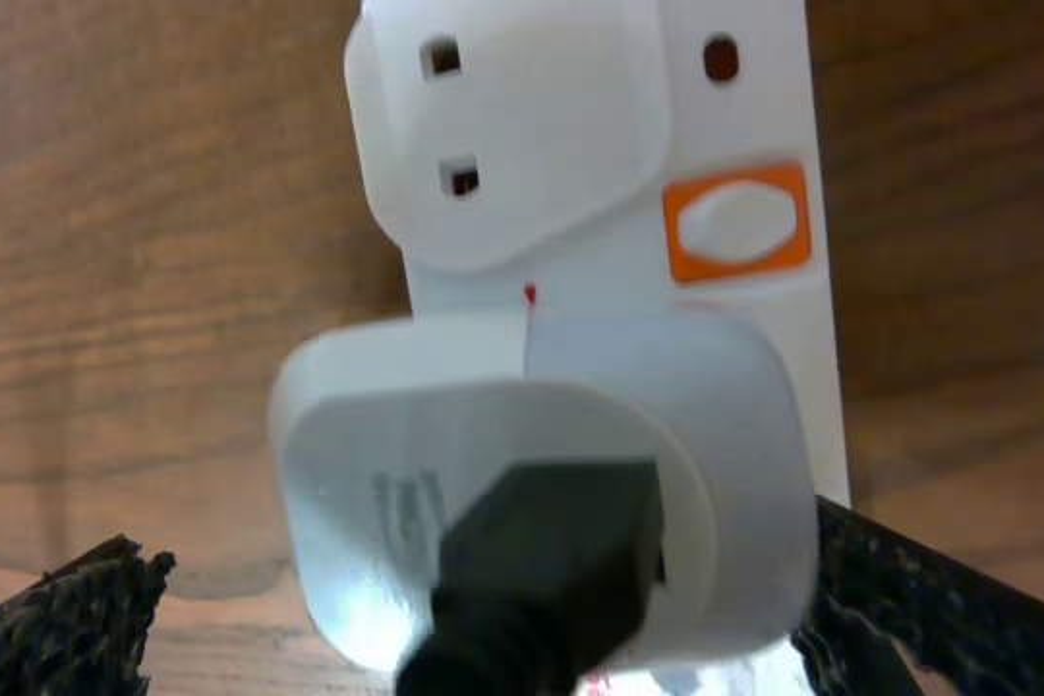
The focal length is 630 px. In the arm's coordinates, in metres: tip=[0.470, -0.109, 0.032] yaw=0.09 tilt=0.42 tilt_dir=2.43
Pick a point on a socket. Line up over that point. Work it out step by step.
Socket: pixel (754, 116)
Spot straight below the gripper: (435, 575)
Offset right in the image: about 0.042 m
Offset up in the image: about 0.068 m
Image right, in the arm's axes = (cos(yaw), sin(yaw)) = (cos(0.09), sin(0.09)) = (0.996, 0.090)
Image up, in the arm's axes = (-sin(yaw), cos(yaw)) = (-0.090, 0.996)
Move = offset right * image right + offset up * image up = 0.042 * (0.996, 0.090) + 0.068 * (-0.090, 0.996) = (0.036, 0.072) m
Target = tip + move = (0.470, -0.109) + (0.036, 0.072) = (0.506, -0.037) m
Distance to move = sqrt(0.036^2 + 0.072^2) = 0.080 m
Lined up before the move (within 0.02 m)? 0.080 >= 0.02, so no
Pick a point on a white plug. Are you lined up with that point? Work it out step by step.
White plug: pixel (538, 445)
Spot straight below the gripper: (435, 575)
Offset right in the image: about 0.017 m
Offset up in the image: about 0.028 m
Image right, in the arm's axes = (cos(yaw), sin(yaw)) = (cos(0.09), sin(0.09)) = (0.996, 0.090)
Image up, in the arm's axes = (-sin(yaw), cos(yaw)) = (-0.090, 0.996)
Move = offset right * image right + offset up * image up = 0.017 * (0.996, 0.090) + 0.028 * (-0.090, 0.996) = (0.014, 0.029) m
Target = tip + move = (0.470, -0.109) + (0.014, 0.029) = (0.484, -0.080) m
Distance to move = sqrt(0.014^2 + 0.029^2) = 0.032 m
Lined up (within 0.02 m)? 0.032 >= 0.02, so no
